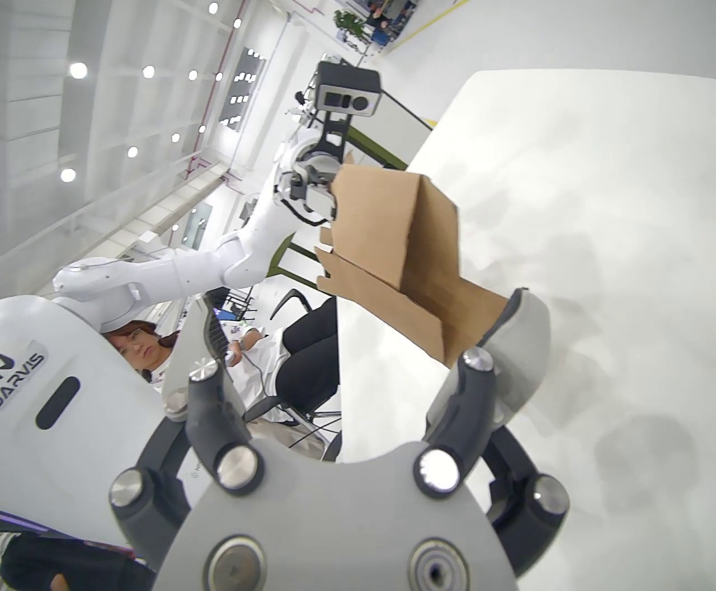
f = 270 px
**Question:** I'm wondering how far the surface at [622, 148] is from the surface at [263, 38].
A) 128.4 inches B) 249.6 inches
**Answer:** B) 249.6 inches

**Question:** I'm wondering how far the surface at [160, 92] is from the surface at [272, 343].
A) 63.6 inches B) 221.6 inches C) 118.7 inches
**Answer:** B) 221.6 inches

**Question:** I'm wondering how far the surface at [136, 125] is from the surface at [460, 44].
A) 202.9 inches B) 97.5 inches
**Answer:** A) 202.9 inches

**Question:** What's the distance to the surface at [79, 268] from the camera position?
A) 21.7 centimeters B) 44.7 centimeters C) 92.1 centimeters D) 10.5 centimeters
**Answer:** B) 44.7 centimeters

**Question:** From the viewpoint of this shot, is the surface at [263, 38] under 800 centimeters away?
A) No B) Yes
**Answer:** B) Yes

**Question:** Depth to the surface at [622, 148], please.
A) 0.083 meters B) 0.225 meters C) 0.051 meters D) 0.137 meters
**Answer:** B) 0.225 meters

